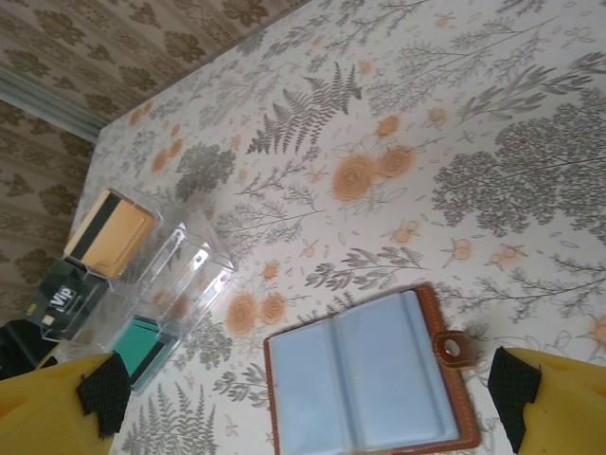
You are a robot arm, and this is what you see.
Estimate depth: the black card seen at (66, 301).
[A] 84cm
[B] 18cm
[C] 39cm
C
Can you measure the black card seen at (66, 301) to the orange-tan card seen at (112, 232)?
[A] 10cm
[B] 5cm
A
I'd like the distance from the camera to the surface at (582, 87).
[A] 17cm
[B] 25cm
B
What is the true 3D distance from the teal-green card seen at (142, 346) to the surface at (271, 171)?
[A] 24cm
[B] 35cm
A
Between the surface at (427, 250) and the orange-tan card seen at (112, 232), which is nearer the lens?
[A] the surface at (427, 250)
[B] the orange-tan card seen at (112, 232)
A
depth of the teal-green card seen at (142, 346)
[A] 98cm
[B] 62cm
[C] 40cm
C
